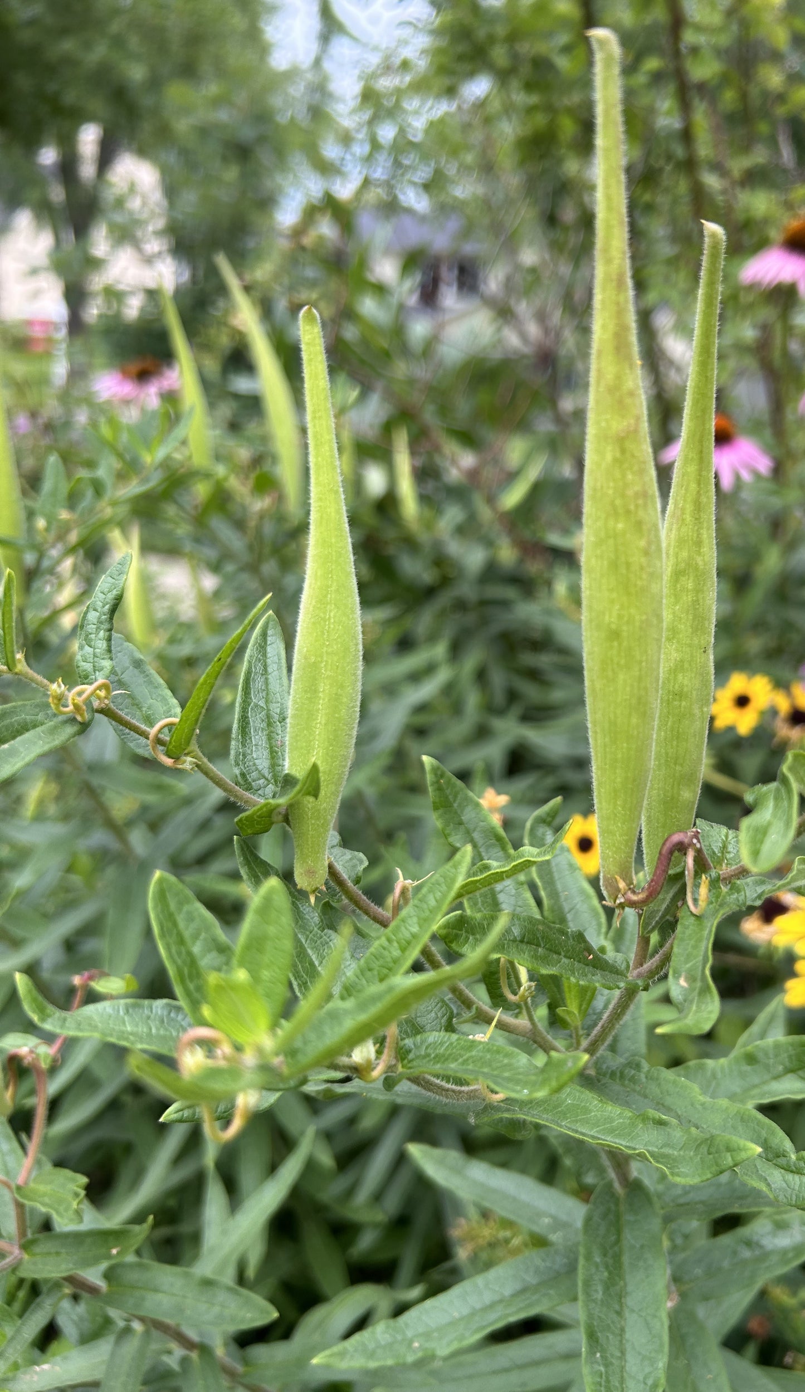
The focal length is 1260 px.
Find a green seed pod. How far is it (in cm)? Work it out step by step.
Location: (617, 509)
Edge pixels: (603, 29), (624, 879)
Size in the image = sqrt((624 - 603)^2 + (879 - 29)^2) = 850 px
Real size: about 12.4 cm
Distance = focal length * real size / size in the image = 1260 * 12.4 / 850 = 18.4 cm
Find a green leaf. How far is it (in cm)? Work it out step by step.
Location: (633, 1133)
Edge pixels: (474, 1108), (750, 1158)
Size in the image = sqrt((750 - 474)^2 + (1158 - 1108)^2) = 280 px
Real size: about 4.2 cm
Distance = focal length * real size / size in the image = 1260 * 4.2 / 280 = 18.9 cm
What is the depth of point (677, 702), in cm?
19.6
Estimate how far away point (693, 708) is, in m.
0.195
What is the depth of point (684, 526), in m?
0.191
